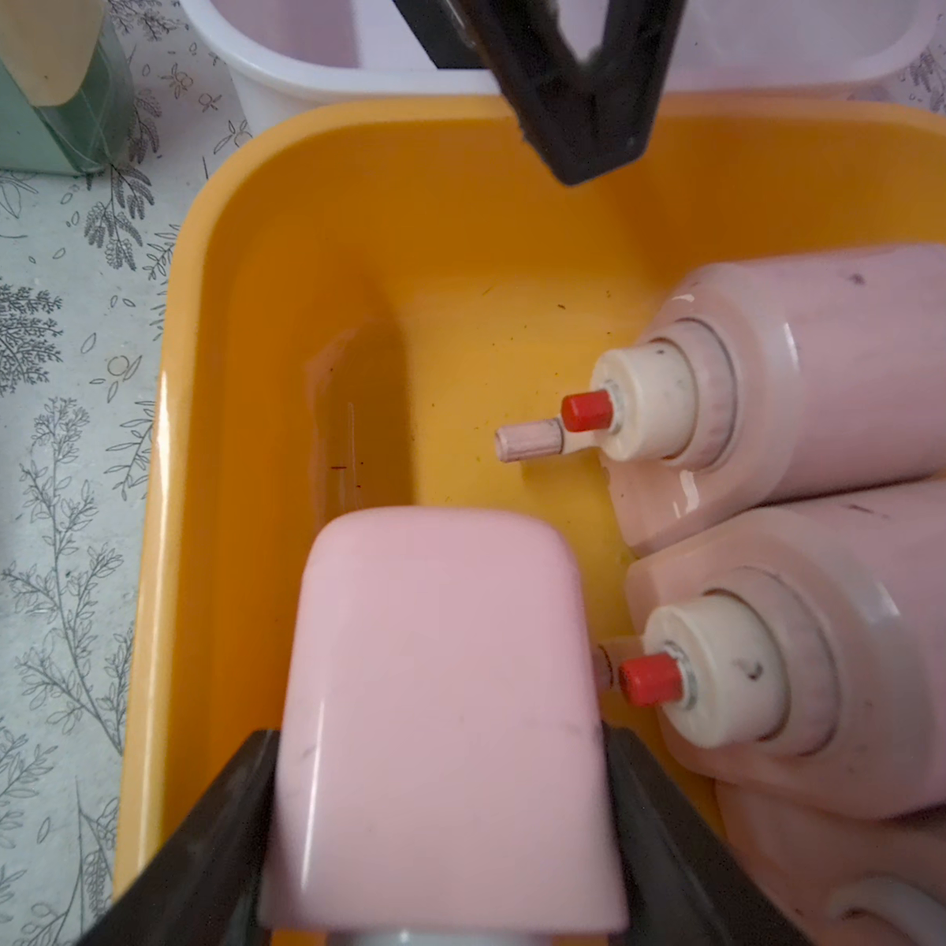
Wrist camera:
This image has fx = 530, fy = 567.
The straight-line distance between the gripper tips and the yellow tray at <404, 287> is 144 millimeters.
